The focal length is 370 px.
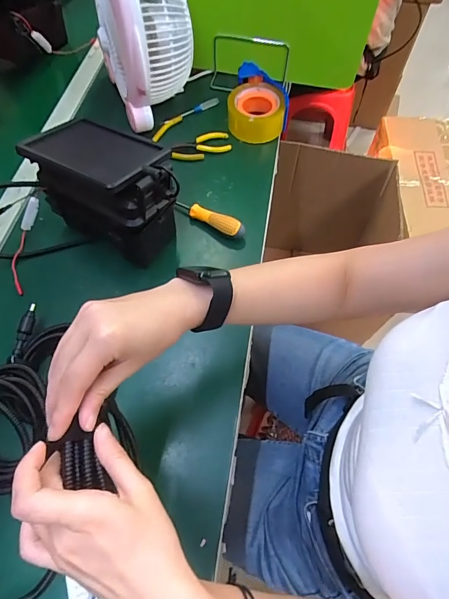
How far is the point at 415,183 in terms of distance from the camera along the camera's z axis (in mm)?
1179

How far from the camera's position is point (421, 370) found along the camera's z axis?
26.6 centimetres

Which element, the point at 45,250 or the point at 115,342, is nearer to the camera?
the point at 115,342

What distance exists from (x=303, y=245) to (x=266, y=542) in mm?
969

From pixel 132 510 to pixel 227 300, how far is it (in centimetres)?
18.2

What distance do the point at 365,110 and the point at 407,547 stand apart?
4.780ft

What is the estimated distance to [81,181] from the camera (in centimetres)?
44.3

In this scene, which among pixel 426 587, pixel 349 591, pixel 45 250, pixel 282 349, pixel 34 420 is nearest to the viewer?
pixel 426 587

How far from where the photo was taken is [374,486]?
0.259 metres

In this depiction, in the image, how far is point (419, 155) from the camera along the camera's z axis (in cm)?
119.8

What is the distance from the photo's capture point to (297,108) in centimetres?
120.8

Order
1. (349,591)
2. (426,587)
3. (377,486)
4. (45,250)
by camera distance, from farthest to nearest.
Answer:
(45,250)
(349,591)
(377,486)
(426,587)

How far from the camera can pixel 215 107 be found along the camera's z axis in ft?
2.336

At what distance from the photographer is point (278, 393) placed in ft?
2.130

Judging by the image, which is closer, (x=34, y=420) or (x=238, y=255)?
(x=34, y=420)

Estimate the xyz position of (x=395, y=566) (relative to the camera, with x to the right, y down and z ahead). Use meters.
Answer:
(0.107, 0.167, 0.232)

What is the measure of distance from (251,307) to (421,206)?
100.0cm

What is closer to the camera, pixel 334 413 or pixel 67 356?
pixel 67 356

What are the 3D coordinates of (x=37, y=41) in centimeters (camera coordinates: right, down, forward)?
(-38.1, -52.6, 75.4)

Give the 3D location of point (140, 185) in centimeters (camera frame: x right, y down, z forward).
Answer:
(-9.9, -13.5, 43.6)

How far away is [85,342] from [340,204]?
1.033 meters

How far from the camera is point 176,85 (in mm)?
657

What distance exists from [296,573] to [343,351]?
0.337m
